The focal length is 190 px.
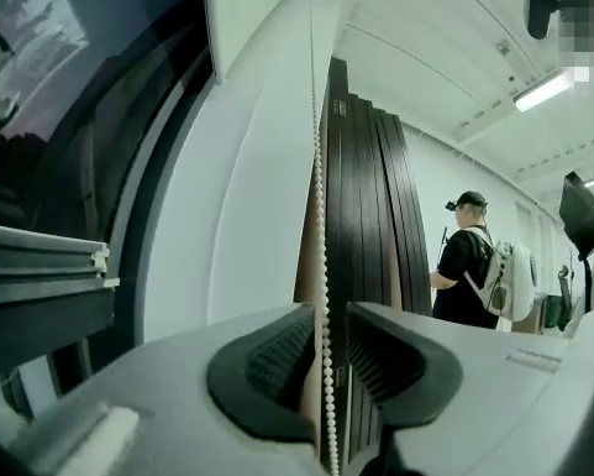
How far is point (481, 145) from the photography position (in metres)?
1.583

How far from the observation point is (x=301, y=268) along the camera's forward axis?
0.365 metres

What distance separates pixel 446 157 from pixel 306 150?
7.941 feet

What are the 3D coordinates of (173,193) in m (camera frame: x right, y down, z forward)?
(-0.213, -0.070, 0.290)

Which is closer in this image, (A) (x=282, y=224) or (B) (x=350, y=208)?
(A) (x=282, y=224)

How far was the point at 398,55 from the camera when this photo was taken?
965 millimetres

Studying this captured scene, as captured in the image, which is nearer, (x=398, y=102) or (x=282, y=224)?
(x=282, y=224)

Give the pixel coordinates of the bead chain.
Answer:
(321, 210)

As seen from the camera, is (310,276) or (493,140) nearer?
(310,276)

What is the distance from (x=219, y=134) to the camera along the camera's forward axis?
308 millimetres

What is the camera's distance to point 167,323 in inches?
10.63

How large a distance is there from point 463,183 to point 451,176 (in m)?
0.260

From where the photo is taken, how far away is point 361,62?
1155 millimetres

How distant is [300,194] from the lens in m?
0.322

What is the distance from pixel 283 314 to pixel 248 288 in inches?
8.54

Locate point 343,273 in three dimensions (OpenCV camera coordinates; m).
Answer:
(0.096, 0.076, 0.377)

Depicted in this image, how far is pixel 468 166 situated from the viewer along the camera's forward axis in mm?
1775

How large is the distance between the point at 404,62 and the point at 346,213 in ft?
5.772
